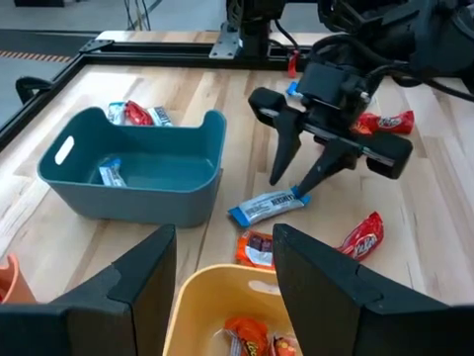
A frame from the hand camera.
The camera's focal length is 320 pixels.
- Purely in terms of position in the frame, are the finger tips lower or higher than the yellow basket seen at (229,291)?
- The finger tips are higher in the frame.
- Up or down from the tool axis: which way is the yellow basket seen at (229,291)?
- In the end effector's frame, the vertical direction toward the yellow basket seen at (229,291) is down.
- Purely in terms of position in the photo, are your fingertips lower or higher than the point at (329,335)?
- In the photo, the fingertips appear higher than the point at (329,335).
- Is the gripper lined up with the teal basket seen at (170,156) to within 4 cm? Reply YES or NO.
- NO
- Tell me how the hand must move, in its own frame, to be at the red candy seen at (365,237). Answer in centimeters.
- Measured from the fingertips in the gripper frame, the red candy seen at (365,237) lies 16.1 cm right, 10.8 cm down and 18.7 cm forward.
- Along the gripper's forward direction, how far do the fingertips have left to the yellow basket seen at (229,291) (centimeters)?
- Moving straight along its axis, the tool tip reaches the level of the yellow basket seen at (229,291) after 12.1 cm.
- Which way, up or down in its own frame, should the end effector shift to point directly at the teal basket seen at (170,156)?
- In the gripper's own frame, the vertical direction toward the teal basket seen at (170,156) is down.
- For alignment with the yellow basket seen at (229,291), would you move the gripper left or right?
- In the photo, the yellow basket seen at (229,291) is found to the right of the gripper.
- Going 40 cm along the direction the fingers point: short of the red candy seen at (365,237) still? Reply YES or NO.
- NO
